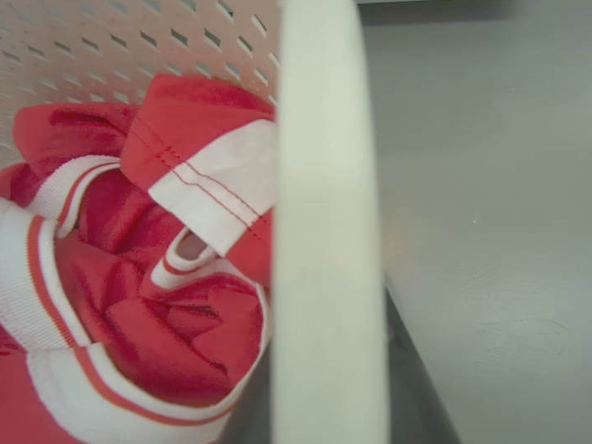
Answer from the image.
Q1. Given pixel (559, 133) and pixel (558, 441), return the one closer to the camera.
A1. Between pixel (559, 133) and pixel (558, 441), the one that comes first in depth is pixel (558, 441).

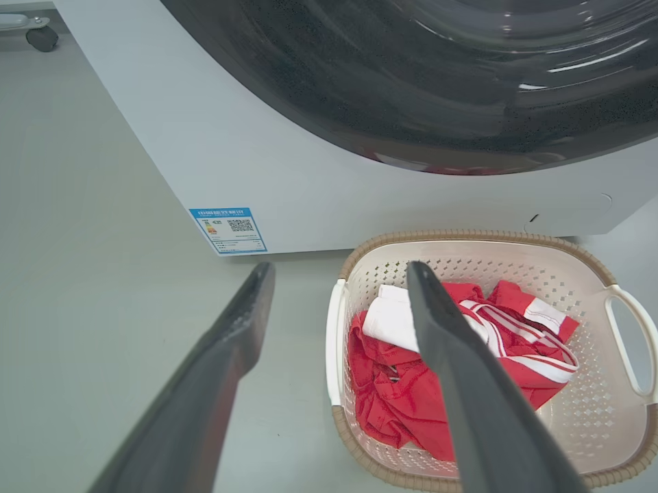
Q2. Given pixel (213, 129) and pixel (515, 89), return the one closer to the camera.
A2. Between pixel (213, 129) and pixel (515, 89), the one that comes first in depth is pixel (515, 89).

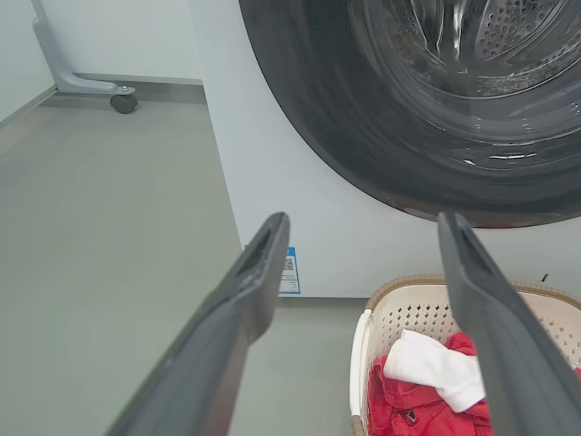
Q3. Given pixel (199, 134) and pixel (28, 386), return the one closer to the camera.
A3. Between pixel (199, 134) and pixel (28, 386), the one that comes first in depth is pixel (28, 386).

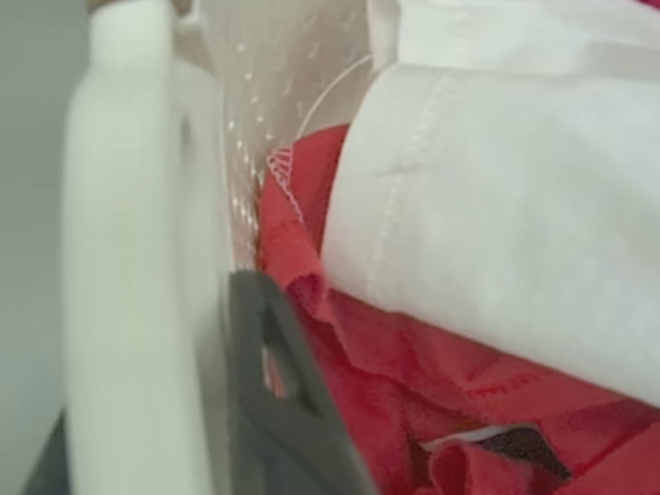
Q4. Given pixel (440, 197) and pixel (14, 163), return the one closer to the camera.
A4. Between pixel (440, 197) and pixel (14, 163), the one that comes first in depth is pixel (440, 197).

